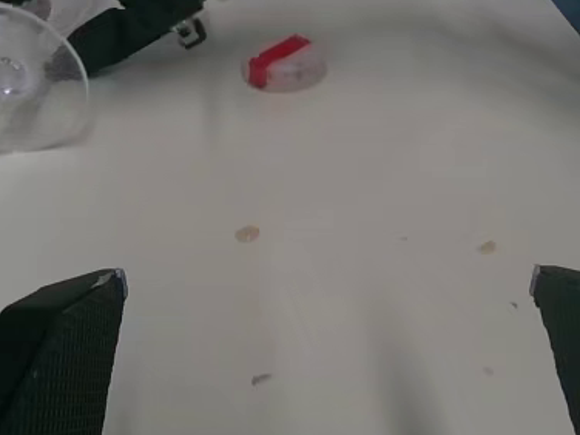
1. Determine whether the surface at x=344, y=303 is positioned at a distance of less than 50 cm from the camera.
Yes.
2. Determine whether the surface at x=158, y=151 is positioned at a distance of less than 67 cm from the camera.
Yes.
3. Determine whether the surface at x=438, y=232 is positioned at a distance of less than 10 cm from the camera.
No.
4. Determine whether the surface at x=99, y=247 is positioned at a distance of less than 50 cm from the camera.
Yes.
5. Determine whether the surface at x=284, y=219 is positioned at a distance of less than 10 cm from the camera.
No.
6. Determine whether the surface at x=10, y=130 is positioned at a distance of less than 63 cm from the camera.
Yes.
